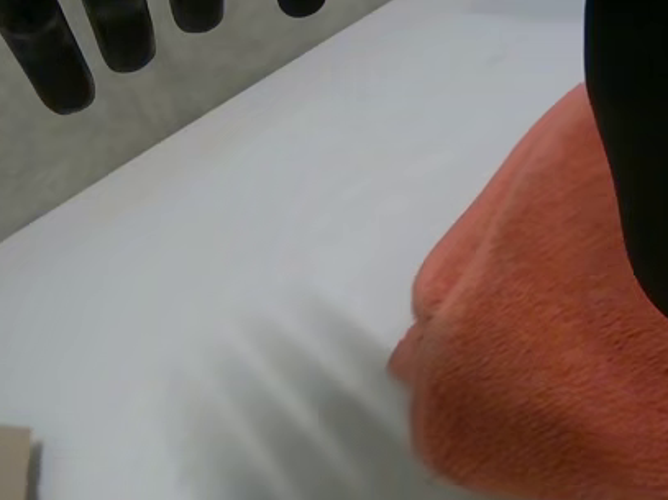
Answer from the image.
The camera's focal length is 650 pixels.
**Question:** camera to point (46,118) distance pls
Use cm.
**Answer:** about 67.9 cm

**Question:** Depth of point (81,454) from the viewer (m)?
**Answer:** about 0.309 m

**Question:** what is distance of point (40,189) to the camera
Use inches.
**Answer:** about 27.3 in

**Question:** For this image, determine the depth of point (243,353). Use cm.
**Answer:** about 32.2 cm

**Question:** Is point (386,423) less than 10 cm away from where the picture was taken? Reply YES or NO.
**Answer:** NO

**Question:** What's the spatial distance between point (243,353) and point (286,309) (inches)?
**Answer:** about 1.3 in

